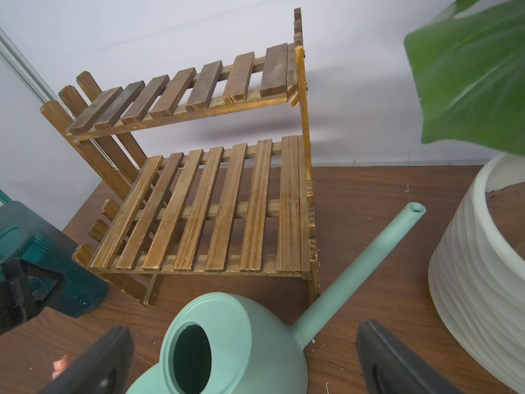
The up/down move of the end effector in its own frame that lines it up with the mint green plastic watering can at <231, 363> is 0.099 meters down.
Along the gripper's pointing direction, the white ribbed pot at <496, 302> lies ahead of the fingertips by 0.080 meters.
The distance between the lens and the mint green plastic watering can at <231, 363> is 0.184 meters.
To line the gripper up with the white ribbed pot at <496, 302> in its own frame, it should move 0.220 meters to the right and 0.070 meters down.
